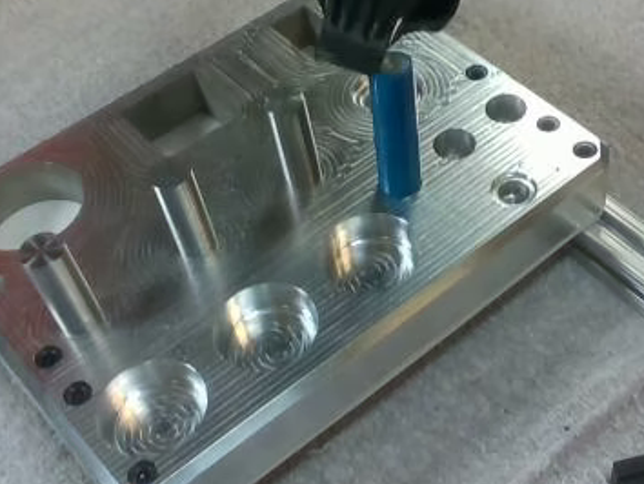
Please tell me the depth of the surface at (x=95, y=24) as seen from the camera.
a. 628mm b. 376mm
a.
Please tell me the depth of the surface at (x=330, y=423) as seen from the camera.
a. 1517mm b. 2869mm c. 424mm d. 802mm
c.
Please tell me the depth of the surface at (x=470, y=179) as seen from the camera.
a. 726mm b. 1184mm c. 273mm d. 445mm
d.
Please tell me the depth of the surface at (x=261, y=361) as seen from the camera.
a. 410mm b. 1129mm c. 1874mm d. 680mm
a.
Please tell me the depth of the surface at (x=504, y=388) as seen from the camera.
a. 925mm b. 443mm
b.
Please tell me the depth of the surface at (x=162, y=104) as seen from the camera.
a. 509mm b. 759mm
a.
